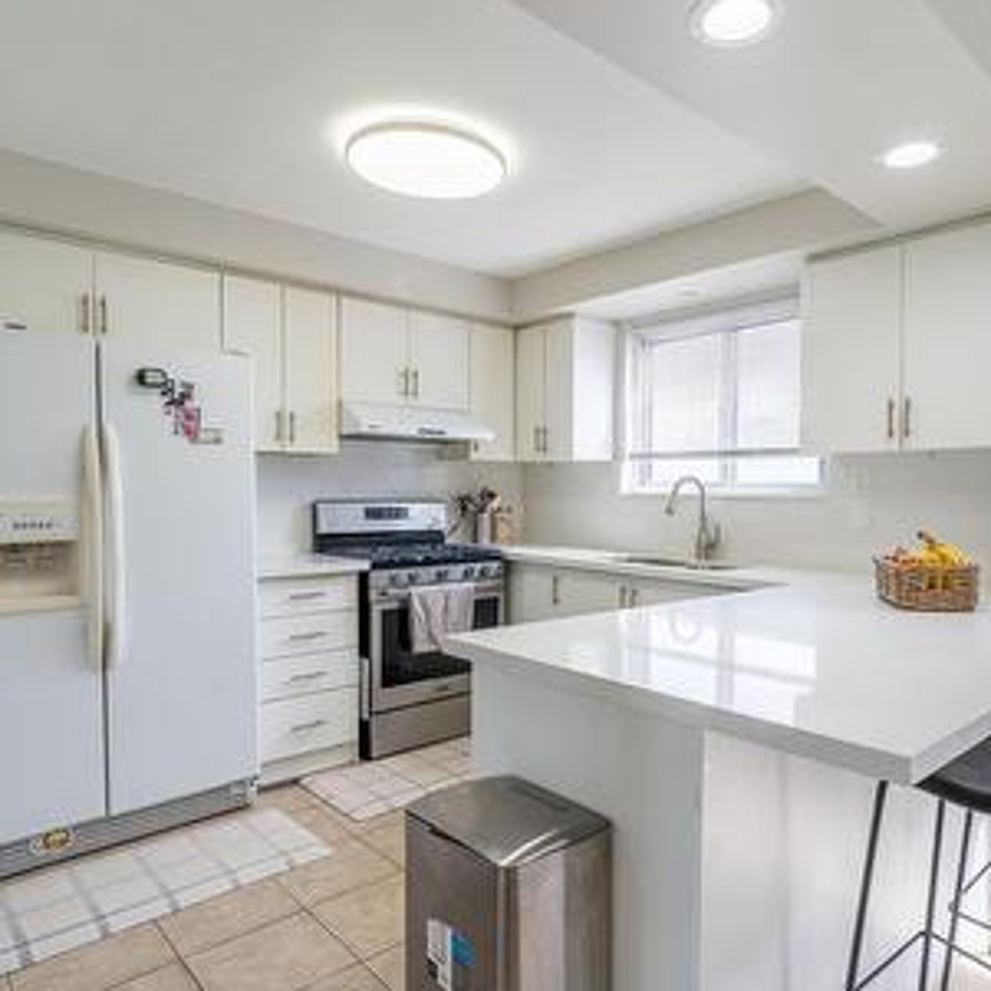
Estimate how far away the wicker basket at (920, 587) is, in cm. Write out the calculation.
Edge pixels: (874, 581), (978, 588)
Real span ≈ 30.2 cm
Apparent span = √((978 - 874)² + (588 - 581)²) = 104 px
Focal length ≈ 730 px
Distance = focal length × real span / apparent span = 730 × 30.2 / 104 = 212.0 cm
